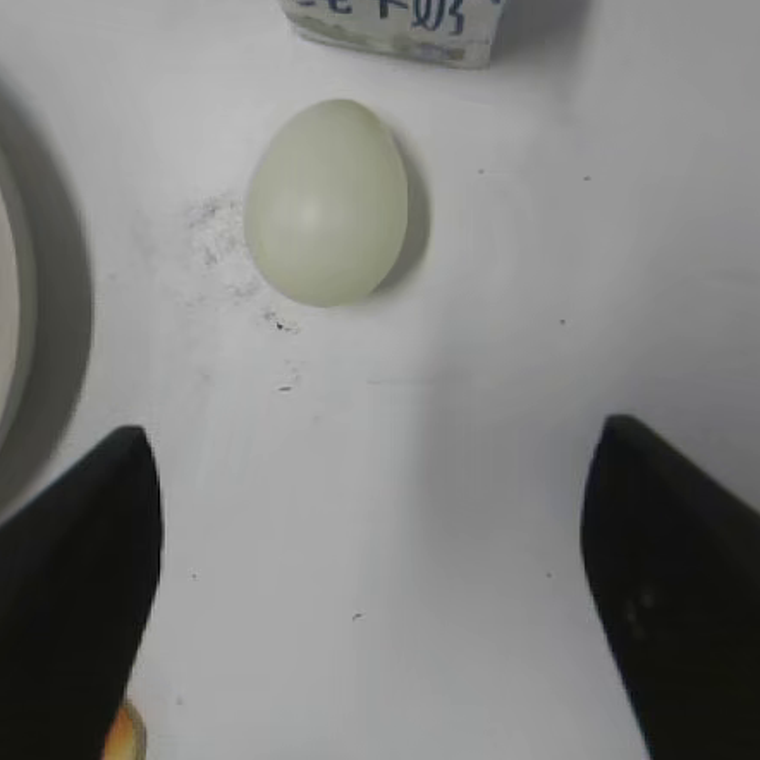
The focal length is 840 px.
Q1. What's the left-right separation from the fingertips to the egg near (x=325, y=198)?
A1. Should be 11 mm to the left.

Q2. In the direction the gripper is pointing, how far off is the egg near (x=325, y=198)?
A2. 115 mm forward.

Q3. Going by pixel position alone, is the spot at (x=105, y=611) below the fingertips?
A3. Yes.

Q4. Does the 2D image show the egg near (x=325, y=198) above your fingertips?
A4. Yes.

